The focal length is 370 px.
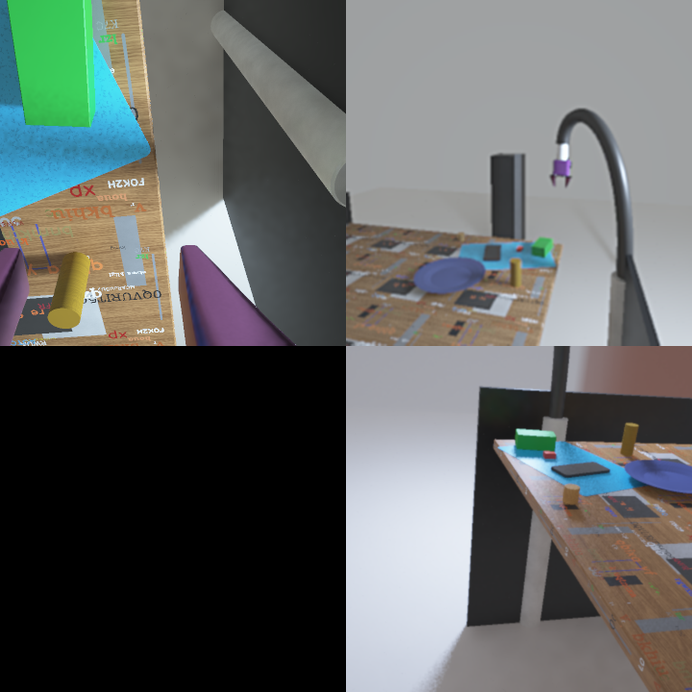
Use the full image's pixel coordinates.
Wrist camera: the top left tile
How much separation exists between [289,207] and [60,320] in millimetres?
460

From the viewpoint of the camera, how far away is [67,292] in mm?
420

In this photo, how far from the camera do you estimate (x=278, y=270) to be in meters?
0.812

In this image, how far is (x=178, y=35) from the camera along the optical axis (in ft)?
3.874

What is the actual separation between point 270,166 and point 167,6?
2.119 ft

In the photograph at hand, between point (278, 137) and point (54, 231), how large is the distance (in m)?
0.469

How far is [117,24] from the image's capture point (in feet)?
1.086

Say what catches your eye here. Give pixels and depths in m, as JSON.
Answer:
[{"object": "cylinder", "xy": [69, 291], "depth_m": 0.422}, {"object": "block", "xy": [54, 61], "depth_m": 0.301}]

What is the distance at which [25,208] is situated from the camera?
0.434 m

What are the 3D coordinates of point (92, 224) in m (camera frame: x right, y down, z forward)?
(-0.101, 0.065, 0.453)

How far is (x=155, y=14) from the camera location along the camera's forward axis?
1.143 metres

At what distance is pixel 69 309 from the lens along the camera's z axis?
404mm

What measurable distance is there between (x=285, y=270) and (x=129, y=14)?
60.9 centimetres

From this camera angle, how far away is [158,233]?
468 millimetres

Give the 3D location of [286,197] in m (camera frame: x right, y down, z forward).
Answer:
(0.215, 0.047, 0.707)
